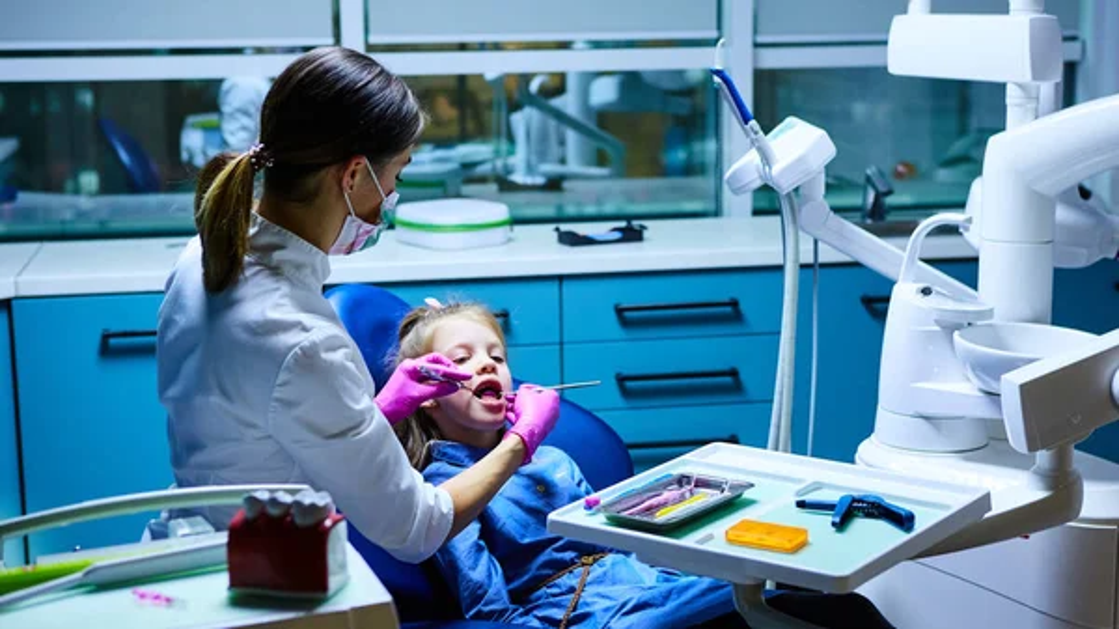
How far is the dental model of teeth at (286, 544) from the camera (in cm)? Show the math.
Edge pixels: (226, 542), (347, 542)
Physical size ~ 11.2 cm
Apparent size = 347 - 226 = 121 px
Focal length ~ 1500 px
Distance = focal length * physical size / apparent size = 1500 * 11.2 / 121 = 138.8 cm
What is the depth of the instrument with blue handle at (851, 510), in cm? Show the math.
Edge pixels: (796, 507), (913, 512)
Physical size ~ 14.7 cm
Apparent size = sqrt((913 - 796)**2 + (512 - 507)**2) = 117 px
Distance = focal length * physical size / apparent size = 1500 * 14.7 / 117 = 188.5 cm
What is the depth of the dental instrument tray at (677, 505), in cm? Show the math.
Edge pixels: (601, 511), (752, 483)
Physical size ~ 19.7 cm
Apparent size = sqrt((752 - 601)**2 + (511 - 483)**2) = 154 px
Distance = focal length * physical size / apparent size = 1500 * 19.7 / 154 = 191.9 cm
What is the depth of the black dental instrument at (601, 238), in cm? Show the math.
Edge pixels: (556, 237), (645, 230)
Physical size ~ 21.1 cm
Apparent size = sqrt((645 - 556)**2 + (237 - 230)**2) = 89 px
Distance = focal length * physical size / apparent size = 1500 * 21.1 / 89 = 355.6 cm
